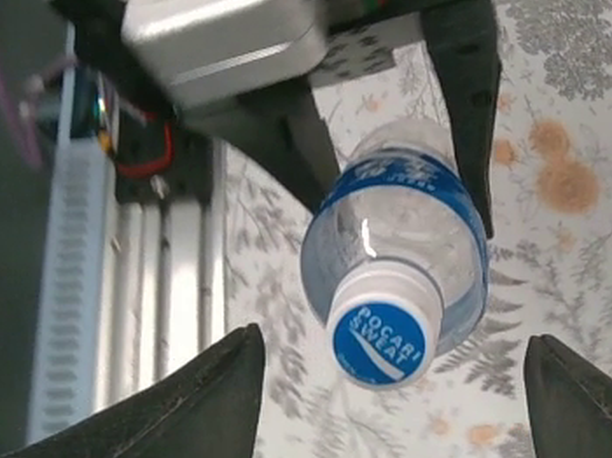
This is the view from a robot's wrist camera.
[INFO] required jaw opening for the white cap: 2.8 cm
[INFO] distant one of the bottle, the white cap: the bottle
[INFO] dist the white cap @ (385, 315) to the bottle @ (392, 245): 3.3 cm
